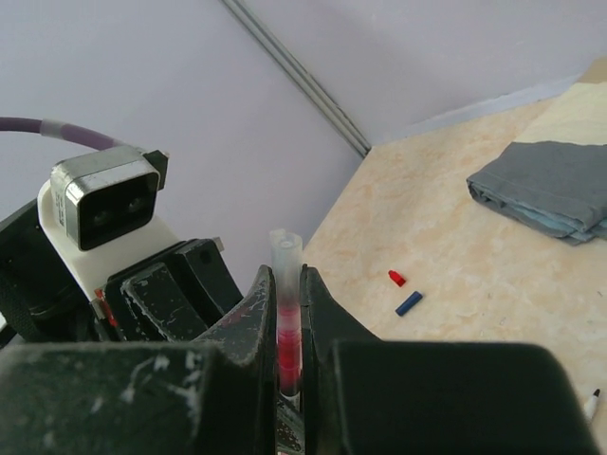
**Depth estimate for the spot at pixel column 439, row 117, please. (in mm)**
Maybe 785 mm.

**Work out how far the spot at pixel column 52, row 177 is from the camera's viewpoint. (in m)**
The depth is 0.163 m.

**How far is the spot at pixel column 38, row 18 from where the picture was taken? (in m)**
About 0.664 m from the camera.

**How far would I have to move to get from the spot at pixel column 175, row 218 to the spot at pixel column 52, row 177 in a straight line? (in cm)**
It comes to 63.8 cm.

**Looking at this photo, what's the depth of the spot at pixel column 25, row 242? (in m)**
0.213 m, roughly.

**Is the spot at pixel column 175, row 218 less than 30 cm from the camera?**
No

